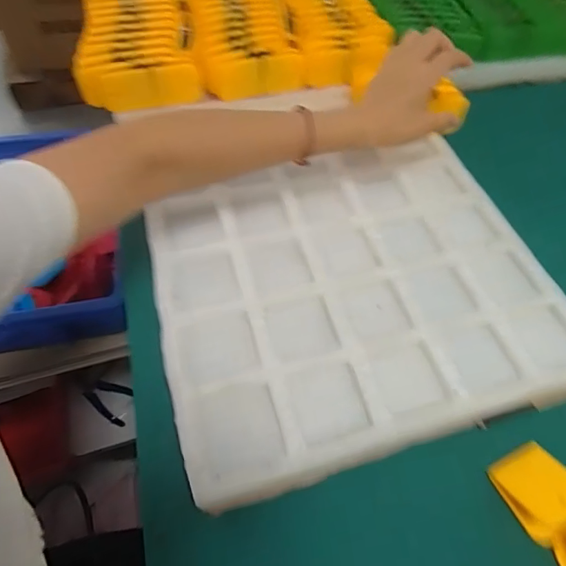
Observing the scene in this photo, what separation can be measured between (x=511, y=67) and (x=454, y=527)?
2.053 feet

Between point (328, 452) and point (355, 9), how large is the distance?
1.936ft

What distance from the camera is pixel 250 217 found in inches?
18.35

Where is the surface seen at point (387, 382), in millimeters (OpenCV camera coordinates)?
(83, 78, 363)

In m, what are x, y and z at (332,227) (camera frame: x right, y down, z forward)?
(0.050, -0.056, 0.458)

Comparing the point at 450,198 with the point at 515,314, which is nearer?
the point at 515,314

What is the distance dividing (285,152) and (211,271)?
126 mm

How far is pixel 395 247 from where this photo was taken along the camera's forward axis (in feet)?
1.47

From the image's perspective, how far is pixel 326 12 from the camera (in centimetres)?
62.0

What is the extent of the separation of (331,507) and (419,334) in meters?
0.16

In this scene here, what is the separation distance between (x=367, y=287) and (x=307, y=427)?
14.4 centimetres

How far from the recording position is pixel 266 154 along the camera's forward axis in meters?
0.40

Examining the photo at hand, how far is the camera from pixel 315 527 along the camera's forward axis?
0.36 metres

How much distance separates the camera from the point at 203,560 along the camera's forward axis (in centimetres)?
35.2

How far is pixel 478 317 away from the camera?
1.321 feet

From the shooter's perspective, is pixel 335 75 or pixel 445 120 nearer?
pixel 445 120

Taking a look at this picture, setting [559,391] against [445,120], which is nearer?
[559,391]

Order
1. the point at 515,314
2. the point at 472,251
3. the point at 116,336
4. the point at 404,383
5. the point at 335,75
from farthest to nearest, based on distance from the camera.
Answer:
the point at 335,75
the point at 116,336
the point at 472,251
the point at 515,314
the point at 404,383

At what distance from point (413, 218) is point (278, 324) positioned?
189 millimetres

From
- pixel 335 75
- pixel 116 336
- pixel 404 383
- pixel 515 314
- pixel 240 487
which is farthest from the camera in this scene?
pixel 335 75

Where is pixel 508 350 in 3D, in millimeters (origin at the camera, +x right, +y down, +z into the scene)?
(192, 57, 381)

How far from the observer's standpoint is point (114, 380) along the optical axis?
2.556 ft

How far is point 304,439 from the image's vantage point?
33.4 cm
